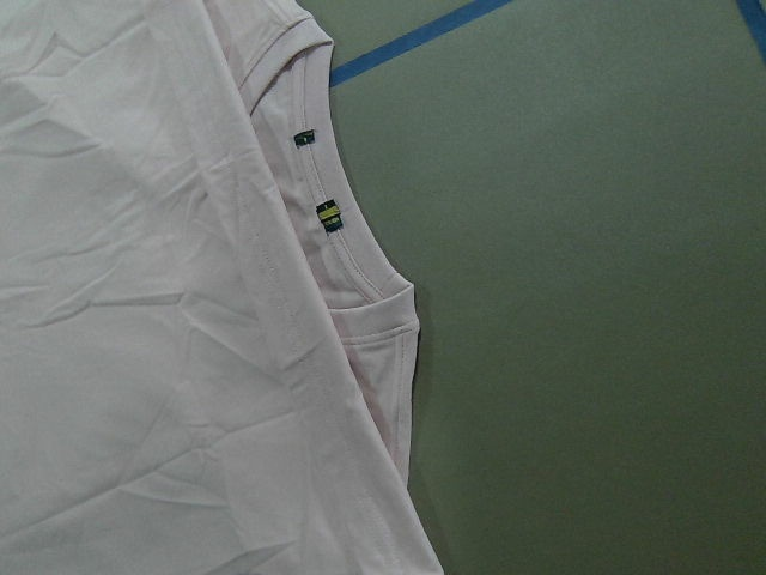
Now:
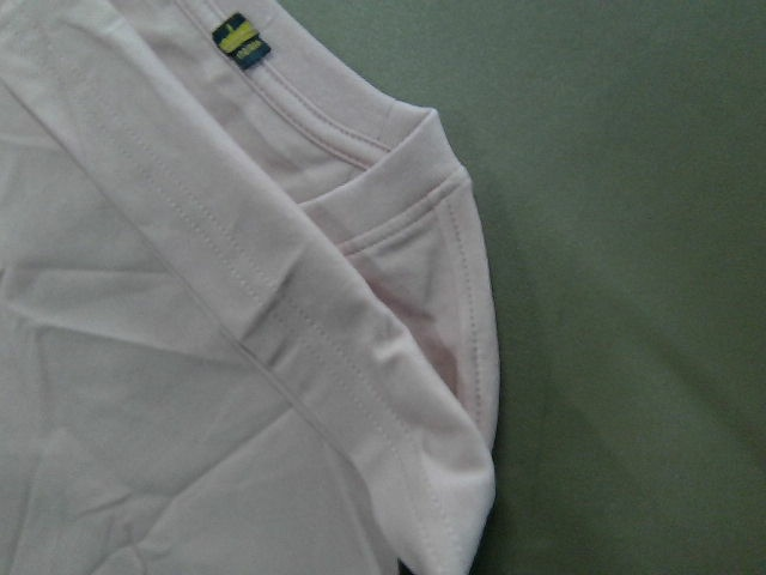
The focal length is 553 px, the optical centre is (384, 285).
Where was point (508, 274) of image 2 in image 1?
[422, 385]
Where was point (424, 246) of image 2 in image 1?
[385, 354]
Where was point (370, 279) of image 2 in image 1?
[352, 361]
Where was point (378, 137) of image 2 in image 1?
[380, 289]
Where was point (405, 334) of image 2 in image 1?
[361, 398]
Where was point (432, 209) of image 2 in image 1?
[394, 336]
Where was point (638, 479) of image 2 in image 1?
[452, 516]
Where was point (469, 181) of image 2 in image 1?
[418, 328]
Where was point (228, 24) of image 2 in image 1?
[325, 204]
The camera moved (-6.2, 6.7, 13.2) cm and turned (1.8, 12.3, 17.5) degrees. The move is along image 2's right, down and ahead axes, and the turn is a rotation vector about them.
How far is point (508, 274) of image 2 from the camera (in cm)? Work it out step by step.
Match in image 1: (422, 385)
Lens distortion: small
Corrected for the turn = (422, 385) rotated by (-1.8, -12.3, -17.5) degrees = (336, 405)
Shift in x = 336 - 508 = -172 px
Pixels from centre = 336 - 384 = -48 px
Depth = (focal length · move right - pixels from centre · move ahead) / shift = (553 · (-6.2) - (-48) · 13.2) / (-172) = (-3428.6 - (-633.6)) / (-172) = -2795 / (-172) = 16.2 cm
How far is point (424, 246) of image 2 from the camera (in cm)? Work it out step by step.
Match in image 1: (385, 354)
Lens distortion: small
Corrected for the turn = (385, 354) rotated by (-1.8, -12.3, -17.5) degrees = (290, 388)
Shift in y = 388 - 246 = 142 px
Pixels from centre = 388 - 285 = 103 px
Depth = (focal length · move down - pixels from centre · move ahead) / shift = (553 · 6.7 - 103 · 13.2) / 142 = (3705.1 - 1359.6) / 142 = 2345.5 / 142 = 16.5 cm
